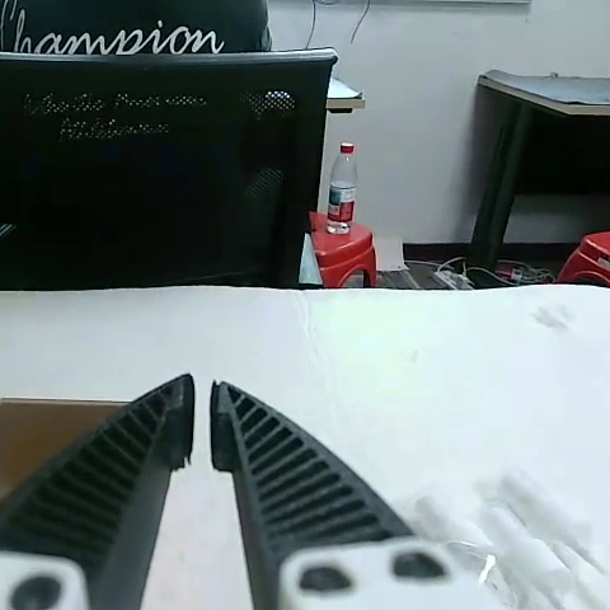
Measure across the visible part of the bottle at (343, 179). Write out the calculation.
Real size ≈ 22.3 cm
Endpoints: (339, 233), (347, 142)
Size in the image = √((347 - 339)² + (233 - 142)²) = 91 px
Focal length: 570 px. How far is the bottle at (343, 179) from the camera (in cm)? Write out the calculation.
Depth = focal length × real size / size in the image = 570 × 22.3 / 91 = 139.7 cm
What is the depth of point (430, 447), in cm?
32.1
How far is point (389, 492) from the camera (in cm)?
29.1
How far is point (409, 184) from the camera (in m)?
2.179
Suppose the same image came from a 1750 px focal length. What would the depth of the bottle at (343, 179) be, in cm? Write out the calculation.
Depth = focal length × real size / size in the image = 1750 × 22.3 / 91 = 428.8 cm
